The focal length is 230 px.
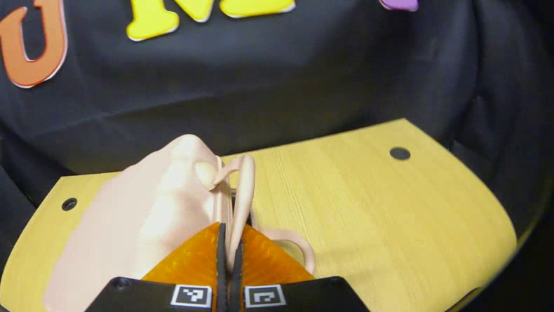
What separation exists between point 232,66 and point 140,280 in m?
0.387

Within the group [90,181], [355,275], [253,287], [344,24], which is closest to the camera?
[253,287]

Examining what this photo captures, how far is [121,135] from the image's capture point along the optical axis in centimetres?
40.2

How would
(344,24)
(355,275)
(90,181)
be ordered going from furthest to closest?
(90,181)
(344,24)
(355,275)

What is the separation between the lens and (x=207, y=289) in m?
0.069

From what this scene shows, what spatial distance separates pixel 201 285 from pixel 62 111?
0.554 m

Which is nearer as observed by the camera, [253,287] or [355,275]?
[253,287]

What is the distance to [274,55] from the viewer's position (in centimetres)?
36.8

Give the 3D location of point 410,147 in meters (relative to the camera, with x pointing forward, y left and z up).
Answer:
(0.495, -0.344, 0.012)

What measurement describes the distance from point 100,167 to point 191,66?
0.396 meters

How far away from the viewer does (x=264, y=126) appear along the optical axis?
1.548 ft

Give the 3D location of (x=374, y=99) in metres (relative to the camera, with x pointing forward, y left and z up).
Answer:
(0.493, -0.245, 0.145)

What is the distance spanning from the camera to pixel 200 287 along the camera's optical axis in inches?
2.72

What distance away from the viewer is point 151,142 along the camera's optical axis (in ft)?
1.415

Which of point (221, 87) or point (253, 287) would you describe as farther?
point (221, 87)

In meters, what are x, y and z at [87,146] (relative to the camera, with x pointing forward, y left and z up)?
(0.399, 0.459, 0.010)

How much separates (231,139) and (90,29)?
1.365 feet

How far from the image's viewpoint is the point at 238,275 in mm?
89

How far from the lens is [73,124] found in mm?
354

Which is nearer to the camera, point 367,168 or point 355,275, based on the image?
point 355,275

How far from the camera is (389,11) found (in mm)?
341

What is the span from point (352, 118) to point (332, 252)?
1.145 ft

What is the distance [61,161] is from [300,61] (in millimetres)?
693
